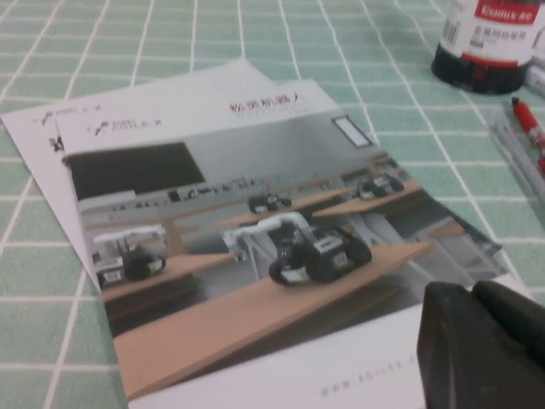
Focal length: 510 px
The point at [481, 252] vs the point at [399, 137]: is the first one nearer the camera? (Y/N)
Y
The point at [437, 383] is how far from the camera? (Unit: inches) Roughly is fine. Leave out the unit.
4
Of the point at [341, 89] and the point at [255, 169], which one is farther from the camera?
point at [341, 89]
